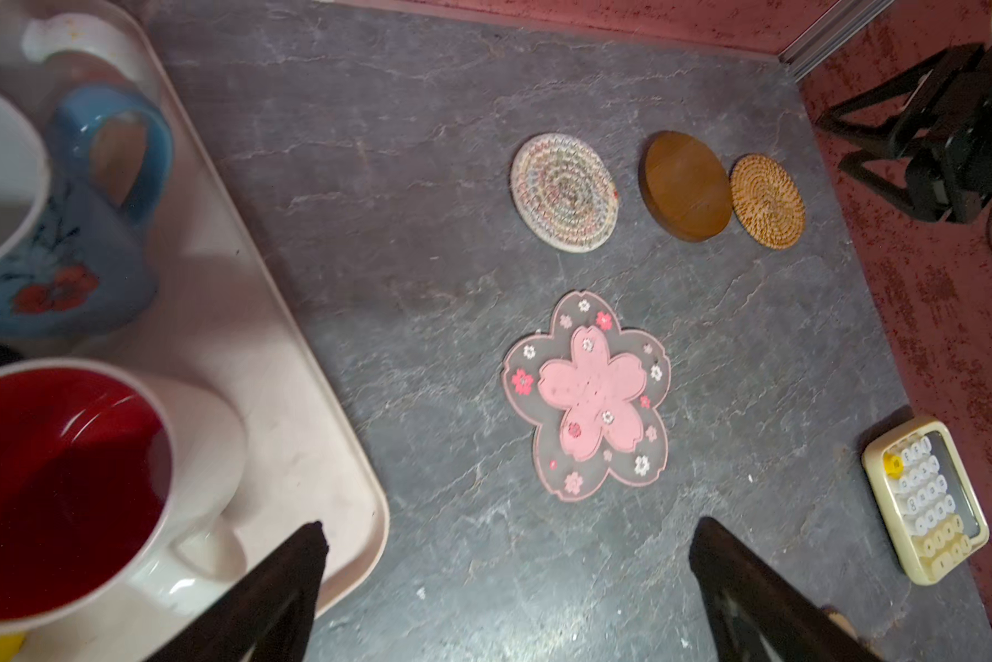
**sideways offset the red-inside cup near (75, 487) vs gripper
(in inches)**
Left: 9 inches.

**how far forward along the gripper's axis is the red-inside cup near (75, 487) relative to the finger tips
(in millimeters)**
Around 76 millimeters.

